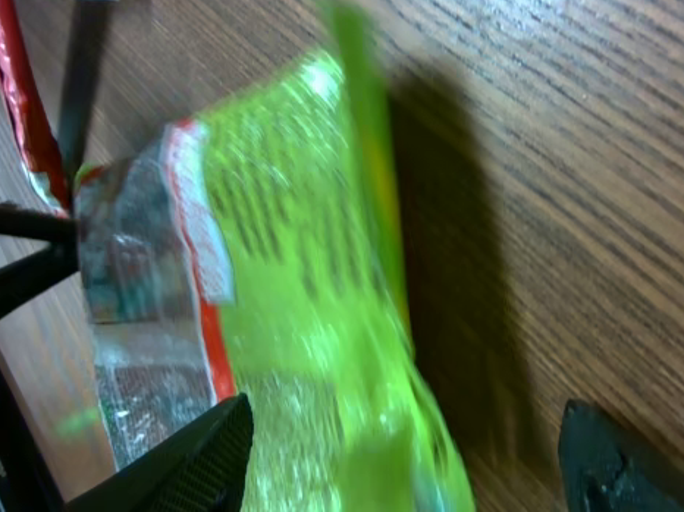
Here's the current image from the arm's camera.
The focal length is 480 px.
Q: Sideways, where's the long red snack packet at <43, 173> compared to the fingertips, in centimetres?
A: left by 16.2
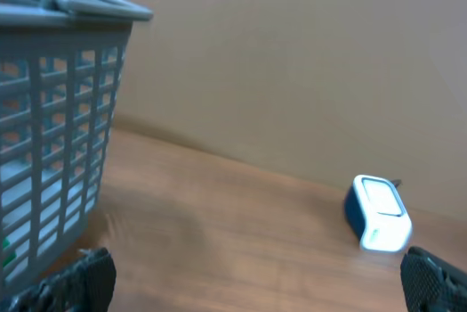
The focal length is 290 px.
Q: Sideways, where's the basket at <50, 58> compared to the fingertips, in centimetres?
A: left by 14.2
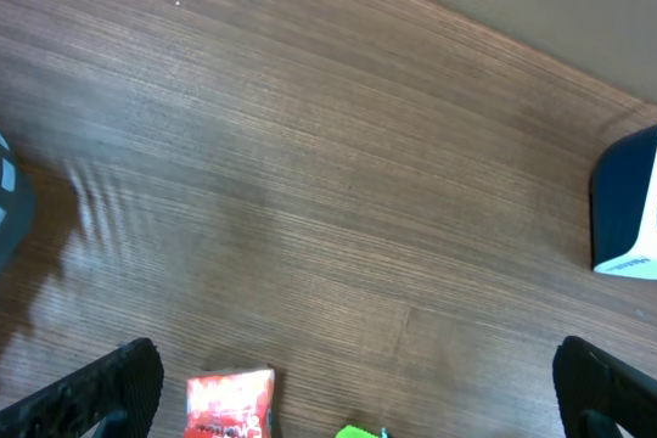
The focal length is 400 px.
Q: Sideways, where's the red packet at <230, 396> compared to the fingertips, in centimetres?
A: left by 7.7
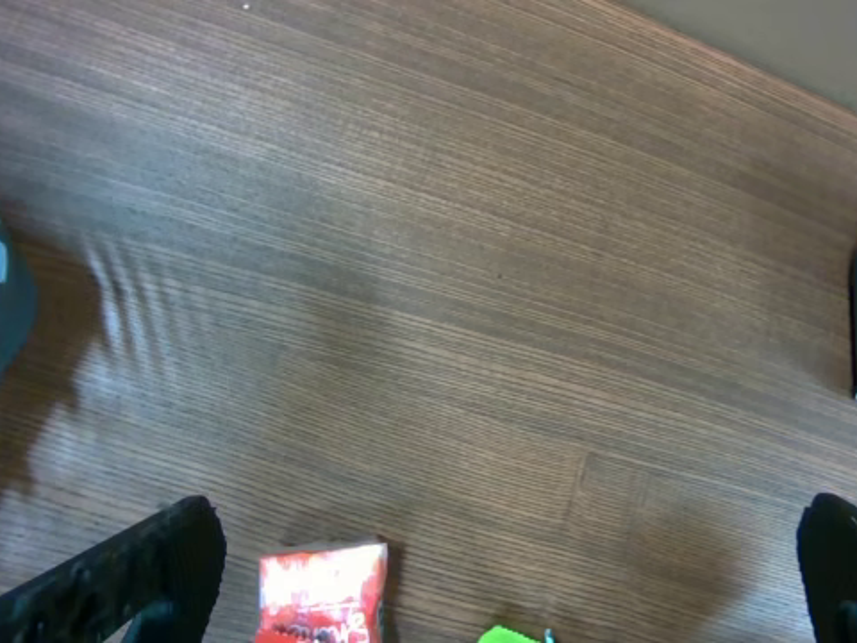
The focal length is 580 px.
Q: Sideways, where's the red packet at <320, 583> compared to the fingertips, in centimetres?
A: left by 7.9
